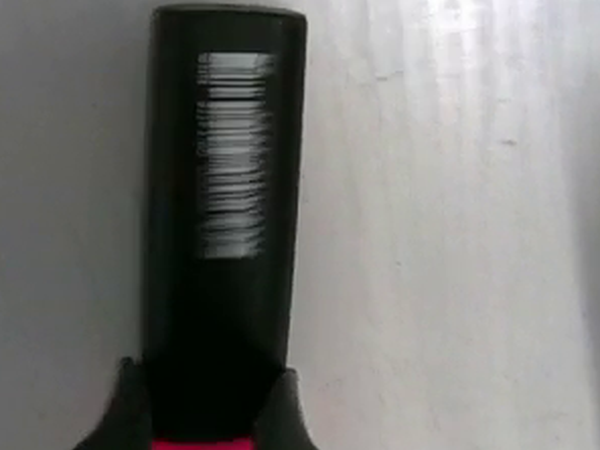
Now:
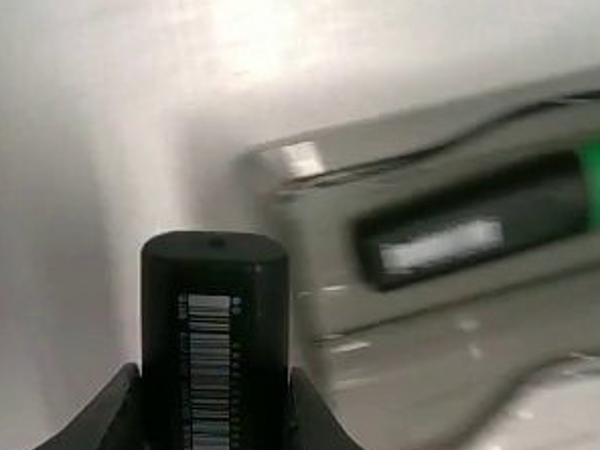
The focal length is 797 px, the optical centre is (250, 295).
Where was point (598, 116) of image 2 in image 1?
out of view
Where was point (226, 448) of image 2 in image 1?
moved
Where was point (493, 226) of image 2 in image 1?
out of view
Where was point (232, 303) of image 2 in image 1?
moved
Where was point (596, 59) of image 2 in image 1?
out of view
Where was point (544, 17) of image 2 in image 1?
out of view
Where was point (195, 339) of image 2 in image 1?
moved
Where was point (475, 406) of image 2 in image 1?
out of view
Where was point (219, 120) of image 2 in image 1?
out of view
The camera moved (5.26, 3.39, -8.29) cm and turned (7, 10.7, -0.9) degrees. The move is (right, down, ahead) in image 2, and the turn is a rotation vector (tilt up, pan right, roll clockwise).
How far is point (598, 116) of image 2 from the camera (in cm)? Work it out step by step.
In image 1: out of view, so can't triangulate
Depth ≈ 25.3 cm
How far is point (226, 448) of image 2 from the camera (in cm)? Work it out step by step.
In image 1: it moved, so can't triangulate
Depth ≈ 13.9 cm
